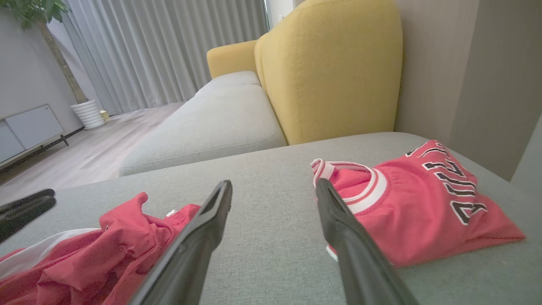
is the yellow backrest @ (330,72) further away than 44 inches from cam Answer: no
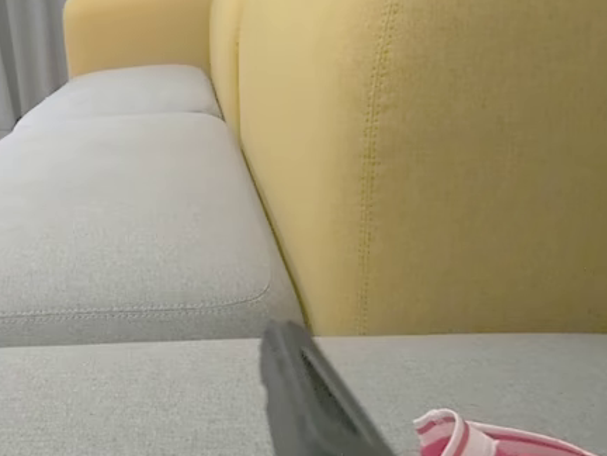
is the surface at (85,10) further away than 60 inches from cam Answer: yes
